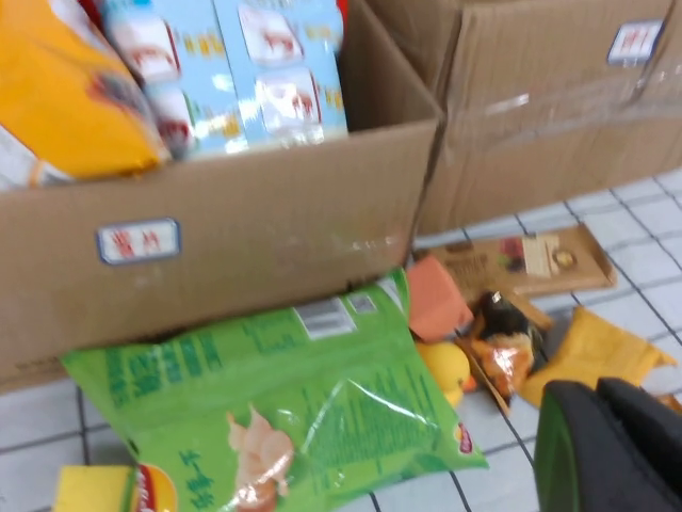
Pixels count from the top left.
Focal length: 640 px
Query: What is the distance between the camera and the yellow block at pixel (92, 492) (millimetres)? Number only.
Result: 311
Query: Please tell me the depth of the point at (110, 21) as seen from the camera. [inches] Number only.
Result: 13.1
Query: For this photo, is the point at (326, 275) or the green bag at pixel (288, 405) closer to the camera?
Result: green bag at pixel (288, 405)
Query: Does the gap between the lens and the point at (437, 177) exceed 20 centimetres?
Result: Yes
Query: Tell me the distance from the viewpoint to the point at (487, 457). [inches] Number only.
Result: 14.9
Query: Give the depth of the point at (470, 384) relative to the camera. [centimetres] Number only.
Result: 37.9
